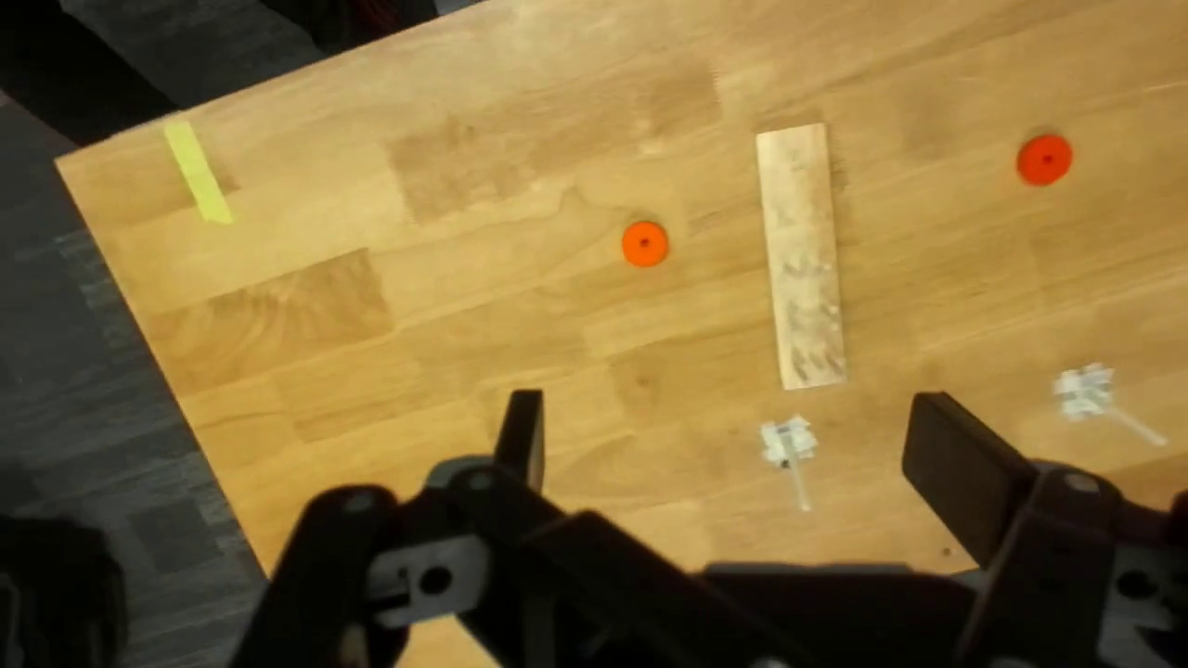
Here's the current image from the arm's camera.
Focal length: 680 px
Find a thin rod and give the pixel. (799, 487)
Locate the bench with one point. (464, 325)
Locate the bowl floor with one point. No bowl floor visible.
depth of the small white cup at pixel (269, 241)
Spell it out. Not in the image.
